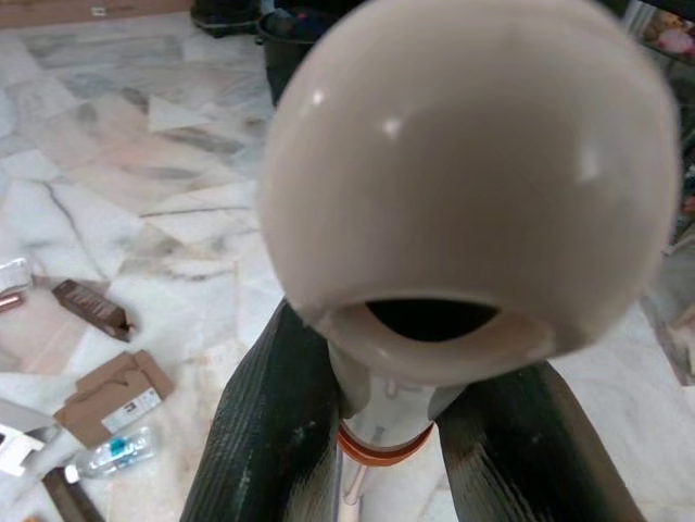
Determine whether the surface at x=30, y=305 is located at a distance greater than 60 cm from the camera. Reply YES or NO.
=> YES
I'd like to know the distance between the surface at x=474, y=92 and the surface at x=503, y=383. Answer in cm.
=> 4.0 cm
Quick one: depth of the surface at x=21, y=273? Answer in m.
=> 0.951 m
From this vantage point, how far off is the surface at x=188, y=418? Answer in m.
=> 0.773 m
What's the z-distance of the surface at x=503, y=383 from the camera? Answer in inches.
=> 2.5 in
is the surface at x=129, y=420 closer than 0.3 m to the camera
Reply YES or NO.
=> NO
